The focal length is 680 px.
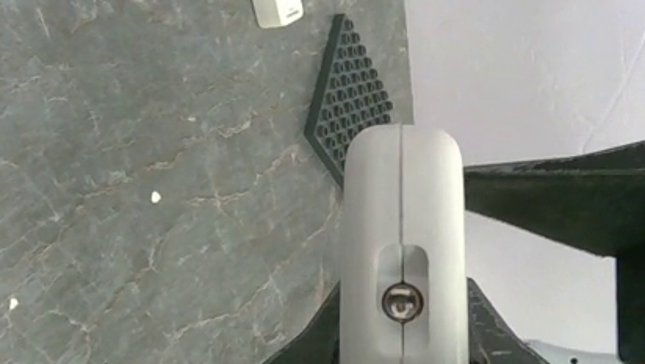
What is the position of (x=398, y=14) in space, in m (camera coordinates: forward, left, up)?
(0.745, -0.085, 0.184)

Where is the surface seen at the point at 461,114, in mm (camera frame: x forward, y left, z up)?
(823, -172, 83)

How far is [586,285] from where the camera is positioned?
0.80 metres

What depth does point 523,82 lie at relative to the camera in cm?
78.5

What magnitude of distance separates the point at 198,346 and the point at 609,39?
58.3 cm

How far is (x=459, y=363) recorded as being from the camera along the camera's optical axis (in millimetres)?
88

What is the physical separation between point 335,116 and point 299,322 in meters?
0.17

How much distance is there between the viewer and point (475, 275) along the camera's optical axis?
860mm

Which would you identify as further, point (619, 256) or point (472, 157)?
point (472, 157)

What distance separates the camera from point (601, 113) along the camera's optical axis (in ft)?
2.47

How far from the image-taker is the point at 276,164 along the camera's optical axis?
485 mm

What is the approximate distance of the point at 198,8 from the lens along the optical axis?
1.344ft

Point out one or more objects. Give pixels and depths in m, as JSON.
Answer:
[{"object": "remote control", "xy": [403, 299], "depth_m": 0.091}]

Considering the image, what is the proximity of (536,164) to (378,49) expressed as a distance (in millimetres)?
508

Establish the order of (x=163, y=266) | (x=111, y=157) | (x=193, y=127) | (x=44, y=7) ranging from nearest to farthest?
(x=44, y=7)
(x=111, y=157)
(x=163, y=266)
(x=193, y=127)

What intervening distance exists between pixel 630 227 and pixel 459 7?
0.64m

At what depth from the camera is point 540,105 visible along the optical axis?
782 mm

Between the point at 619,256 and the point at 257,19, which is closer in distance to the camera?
the point at 619,256
